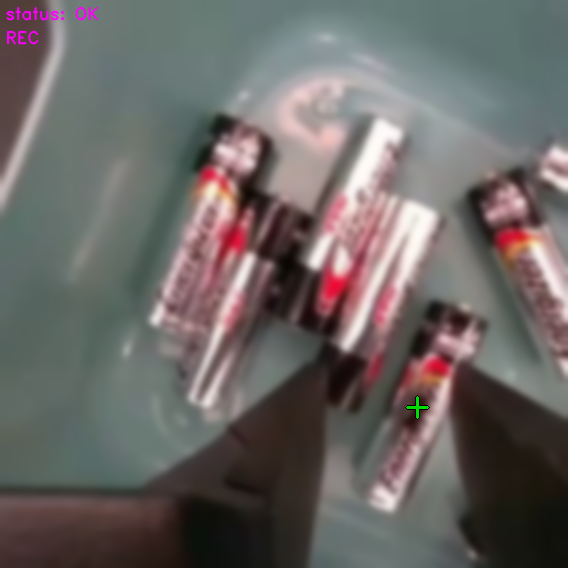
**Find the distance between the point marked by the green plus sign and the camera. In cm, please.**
12 cm

